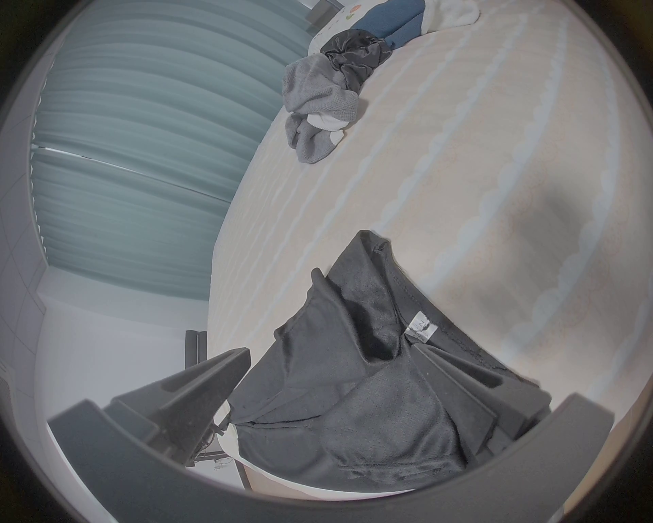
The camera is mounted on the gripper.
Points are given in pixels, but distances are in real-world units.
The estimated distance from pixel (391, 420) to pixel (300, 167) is 43.1 centimeters.
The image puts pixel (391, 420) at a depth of 11.0 centimeters.
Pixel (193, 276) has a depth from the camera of 186.0 centimeters.
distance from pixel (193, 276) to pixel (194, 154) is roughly 144.8 centimeters
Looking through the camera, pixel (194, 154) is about 104.1 centimeters away.
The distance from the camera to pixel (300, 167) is 35.5 centimeters.
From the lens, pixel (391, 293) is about 14.8 centimeters away.
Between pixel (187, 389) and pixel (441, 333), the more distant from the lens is pixel (441, 333).
